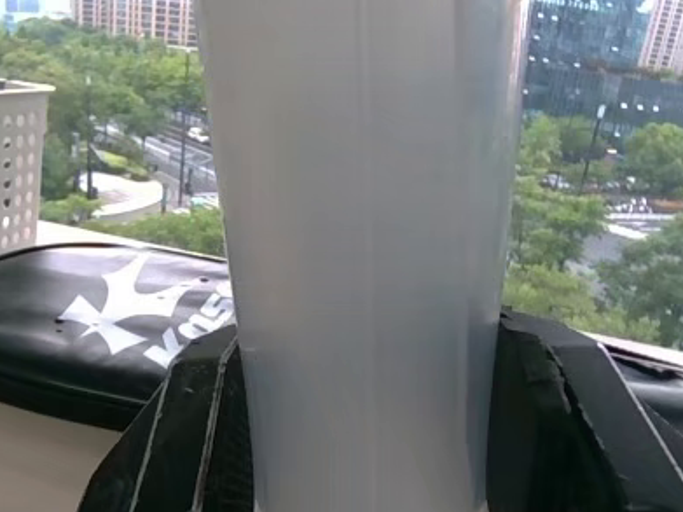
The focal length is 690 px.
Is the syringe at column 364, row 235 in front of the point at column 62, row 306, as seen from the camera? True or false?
True

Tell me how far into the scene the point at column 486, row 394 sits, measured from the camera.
8.1cm

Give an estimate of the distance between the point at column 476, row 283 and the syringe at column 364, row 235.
1.4cm

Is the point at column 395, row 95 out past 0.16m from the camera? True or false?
False

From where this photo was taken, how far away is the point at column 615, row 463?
6.1cm

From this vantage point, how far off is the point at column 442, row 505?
8.4cm

